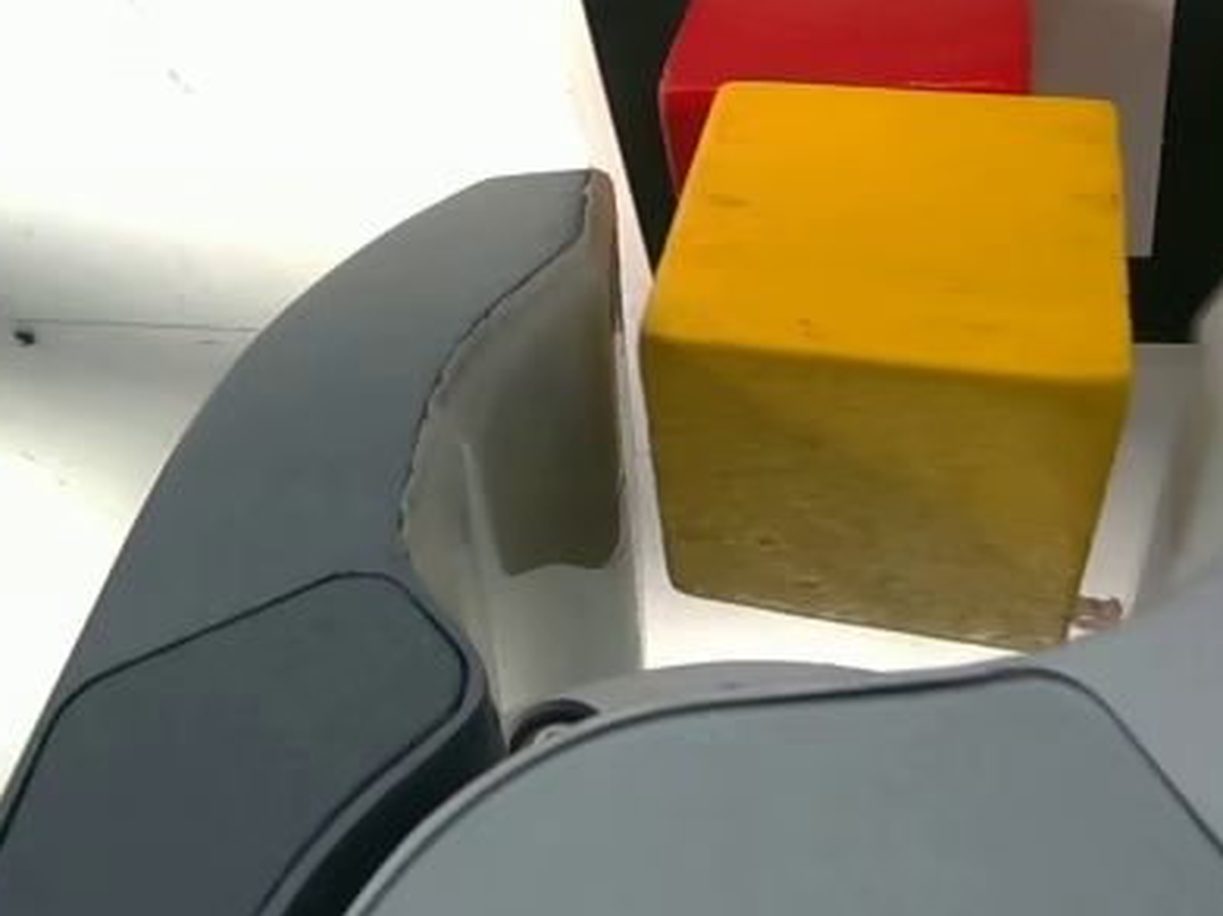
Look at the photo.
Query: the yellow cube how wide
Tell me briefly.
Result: Roughly 1.5 inches.
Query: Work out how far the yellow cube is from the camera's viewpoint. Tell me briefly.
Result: 3.9 inches, roughly.
